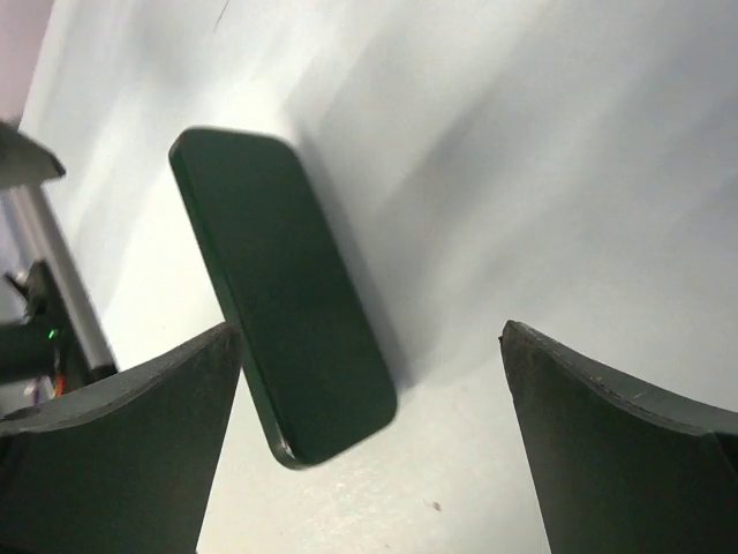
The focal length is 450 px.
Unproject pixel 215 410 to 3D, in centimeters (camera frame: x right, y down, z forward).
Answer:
(-4.5, 3.7, 12.7)

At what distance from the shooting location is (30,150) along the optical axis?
0.232 metres

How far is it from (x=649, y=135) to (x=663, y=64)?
0.026m

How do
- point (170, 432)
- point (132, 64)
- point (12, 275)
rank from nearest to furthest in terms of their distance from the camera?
point (170, 432) → point (132, 64) → point (12, 275)

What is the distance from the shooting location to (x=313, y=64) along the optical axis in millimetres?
262

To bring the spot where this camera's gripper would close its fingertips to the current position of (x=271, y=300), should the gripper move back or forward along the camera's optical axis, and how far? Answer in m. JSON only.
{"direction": "forward", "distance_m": 0.050}

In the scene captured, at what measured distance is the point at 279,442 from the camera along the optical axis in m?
0.179

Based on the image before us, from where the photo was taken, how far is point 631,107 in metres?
0.171

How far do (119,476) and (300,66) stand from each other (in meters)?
0.248

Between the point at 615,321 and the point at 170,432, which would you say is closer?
the point at 170,432

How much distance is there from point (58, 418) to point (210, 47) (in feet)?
1.023

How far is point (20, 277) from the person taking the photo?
0.565 m

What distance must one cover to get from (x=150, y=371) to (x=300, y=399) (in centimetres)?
9.4

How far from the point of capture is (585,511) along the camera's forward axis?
0.306ft

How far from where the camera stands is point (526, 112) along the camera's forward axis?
0.194m

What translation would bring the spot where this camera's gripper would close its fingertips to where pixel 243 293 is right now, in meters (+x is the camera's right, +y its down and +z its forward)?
(-0.054, -0.011, 0.042)

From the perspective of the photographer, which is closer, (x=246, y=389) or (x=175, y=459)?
(x=175, y=459)

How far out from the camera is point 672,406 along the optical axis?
0.079 metres

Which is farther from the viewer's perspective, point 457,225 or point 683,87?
point 457,225

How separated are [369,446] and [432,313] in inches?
3.54

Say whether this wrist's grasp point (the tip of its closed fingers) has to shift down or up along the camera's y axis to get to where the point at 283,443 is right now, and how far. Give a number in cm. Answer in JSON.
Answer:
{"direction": "down", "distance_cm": 4.8}

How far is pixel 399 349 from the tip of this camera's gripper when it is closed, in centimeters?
9.4

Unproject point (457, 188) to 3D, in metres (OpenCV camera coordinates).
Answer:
(0.040, -0.044, 0.215)

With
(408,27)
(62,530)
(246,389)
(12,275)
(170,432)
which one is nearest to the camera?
(62,530)

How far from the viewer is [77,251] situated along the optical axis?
46.9 cm

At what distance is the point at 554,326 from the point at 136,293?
358 mm

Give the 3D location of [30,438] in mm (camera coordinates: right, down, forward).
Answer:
(-47, 21, 60)
